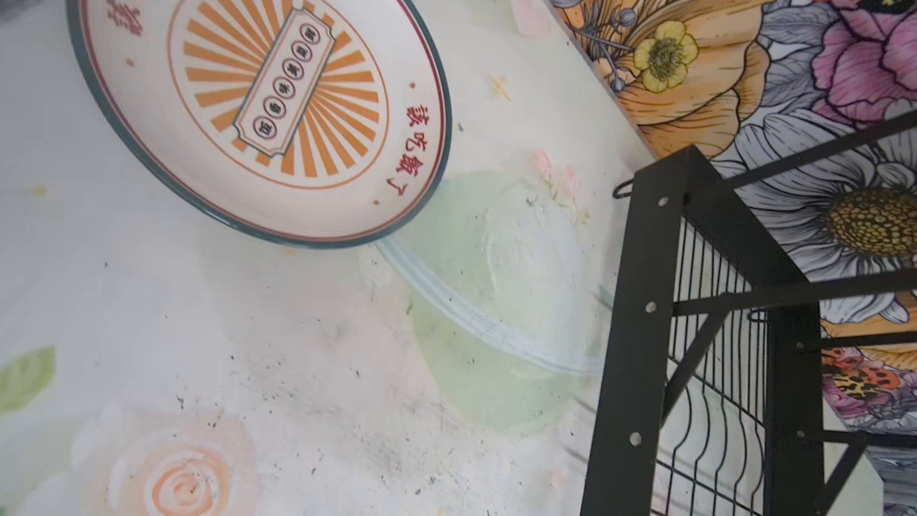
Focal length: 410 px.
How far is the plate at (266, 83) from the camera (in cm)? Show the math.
Physical span ≈ 19.4 cm
Opposite edges: (100, 106), (450, 106)
Apparent span = 450 - 100 = 350 px
Depth = focal length * physical span / apparent span = 410 * 19.4 / 350 = 22.7 cm
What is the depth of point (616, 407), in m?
0.295
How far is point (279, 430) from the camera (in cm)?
21.8
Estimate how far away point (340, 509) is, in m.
0.229
